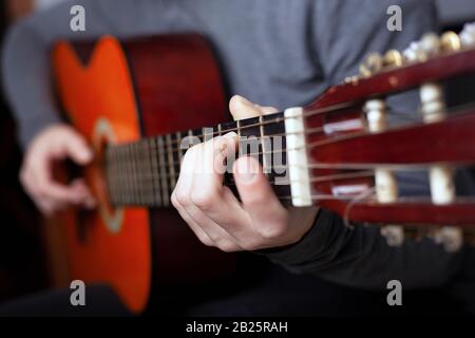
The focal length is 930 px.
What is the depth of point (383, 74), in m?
0.56
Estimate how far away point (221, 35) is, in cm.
85.5
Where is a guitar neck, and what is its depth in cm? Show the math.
Location: (168, 151)
Endpoints: (107, 176), (284, 143)
Size in the image = sqrt((284 - 107)^2 + (176 - 143)^2) = 180 px
Real size: about 14.9 cm
Depth = focal length * real size / size in the image = 930 * 14.9 / 180 = 77.0 cm
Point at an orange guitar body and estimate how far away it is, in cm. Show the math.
Location: (129, 115)
Endpoints: (135, 41), (137, 310)
Size in the image = sqrt((137 - 135)^2 + (310 - 41)^2) = 269 px
Real size: about 25.3 cm
Depth = focal length * real size / size in the image = 930 * 25.3 / 269 = 87.5 cm
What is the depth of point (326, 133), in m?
0.60
